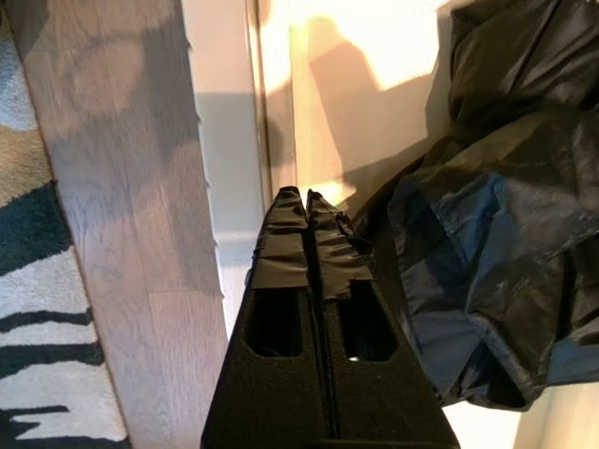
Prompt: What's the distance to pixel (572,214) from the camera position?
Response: Approximately 17.3 cm

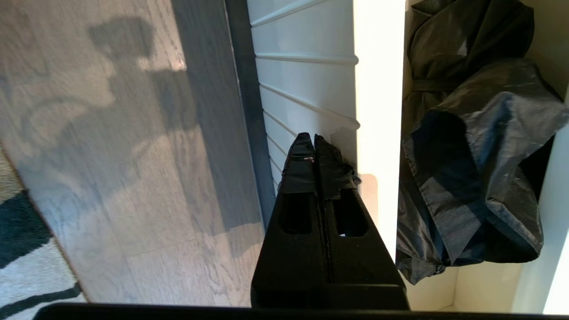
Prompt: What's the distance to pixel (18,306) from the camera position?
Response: Approximately 47.8 cm

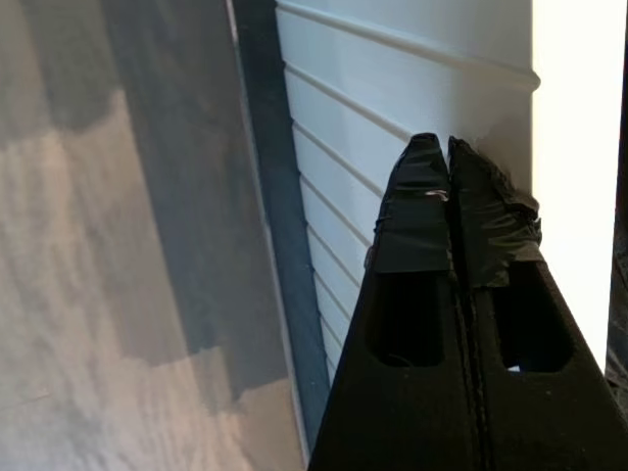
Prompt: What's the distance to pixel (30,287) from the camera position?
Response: Approximately 51.7 cm

